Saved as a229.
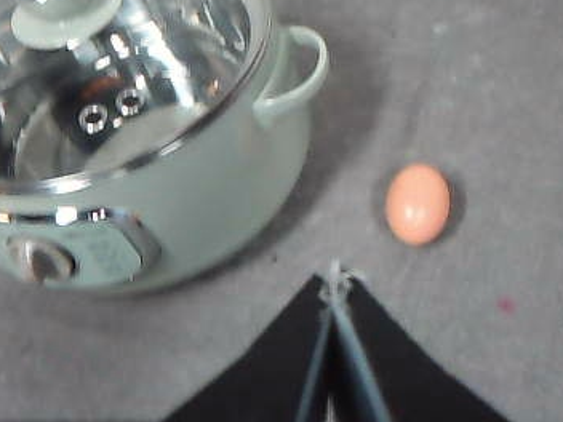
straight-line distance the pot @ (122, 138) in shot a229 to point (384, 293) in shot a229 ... 23.7 cm
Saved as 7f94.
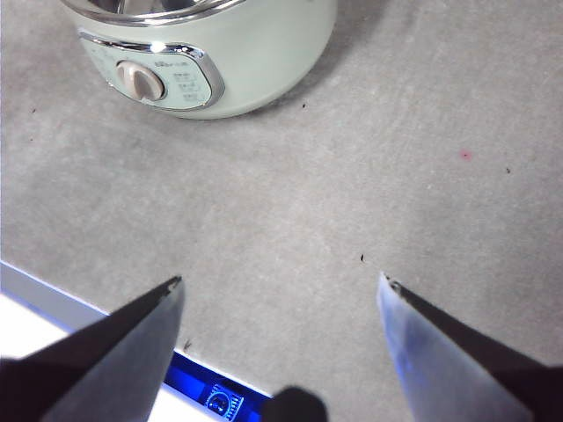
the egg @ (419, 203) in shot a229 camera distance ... 46.2 cm
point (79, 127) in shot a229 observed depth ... 54.9 cm
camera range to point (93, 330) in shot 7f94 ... 8.9 cm
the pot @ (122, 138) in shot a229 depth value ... 56.3 cm
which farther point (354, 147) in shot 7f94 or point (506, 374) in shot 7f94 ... point (354, 147) in shot 7f94
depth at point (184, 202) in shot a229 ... 43.3 cm
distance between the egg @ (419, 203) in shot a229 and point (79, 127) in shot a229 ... 26.2 cm
